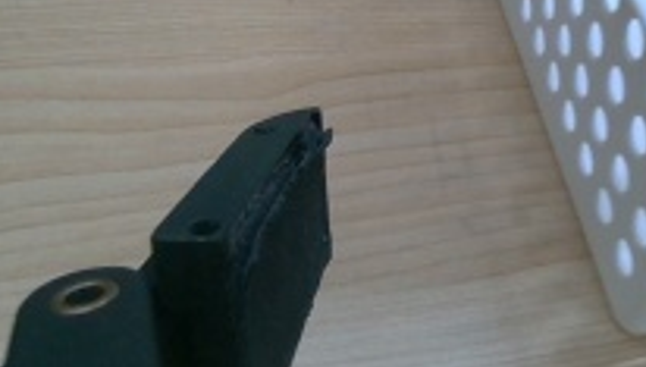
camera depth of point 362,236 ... 19.2 cm
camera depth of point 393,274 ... 18.5 cm
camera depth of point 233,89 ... 22.2 cm
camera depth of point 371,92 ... 22.0 cm
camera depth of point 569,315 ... 17.6 cm
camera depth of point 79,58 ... 23.0 cm
